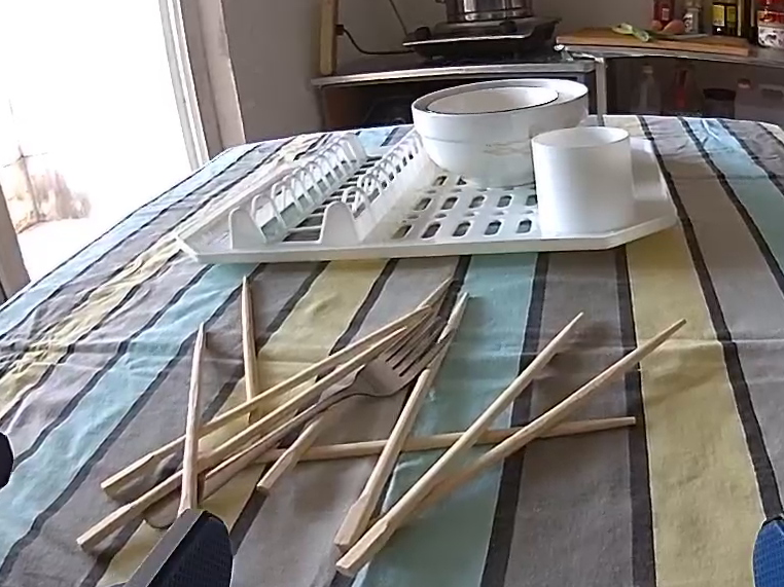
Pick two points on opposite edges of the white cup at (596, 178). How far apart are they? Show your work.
Actual span ≈ 6.4 cm
Edge pixels: (536, 184), (632, 176)
Apparent span = √((632 − 536)² + (184 − 176)²) = 96 px
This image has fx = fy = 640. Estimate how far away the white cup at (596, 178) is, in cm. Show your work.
Depth = focal length × actual span / apparent span = 640 × 6.4 / 96 = 42.7 cm
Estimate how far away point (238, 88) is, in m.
1.300
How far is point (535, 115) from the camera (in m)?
0.473
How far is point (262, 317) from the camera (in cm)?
37.8
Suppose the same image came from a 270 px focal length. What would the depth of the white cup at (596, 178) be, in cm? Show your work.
Depth = focal length × actual span / apparent span = 270 × 6.4 / 96 = 18.0 cm
